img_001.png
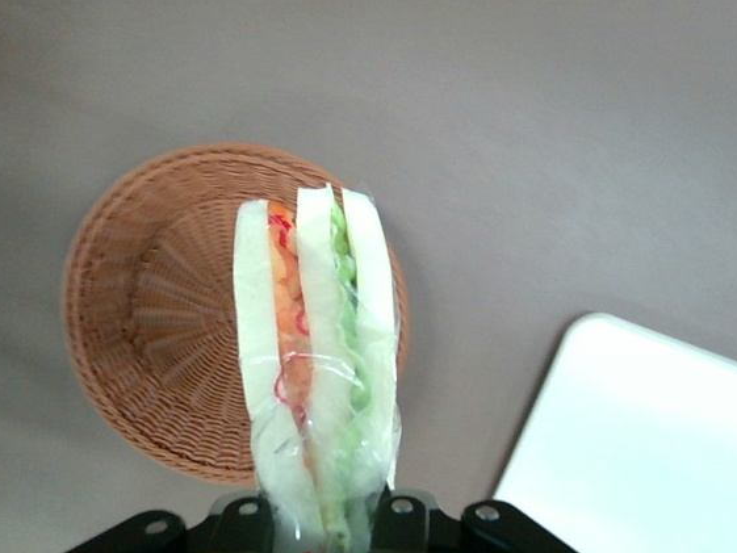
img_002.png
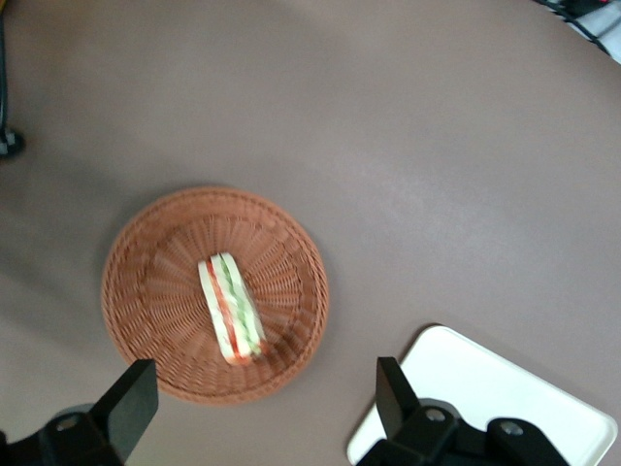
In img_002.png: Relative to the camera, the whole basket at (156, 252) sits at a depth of 20.3 in.
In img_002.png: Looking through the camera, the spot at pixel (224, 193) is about 18.5 in away.
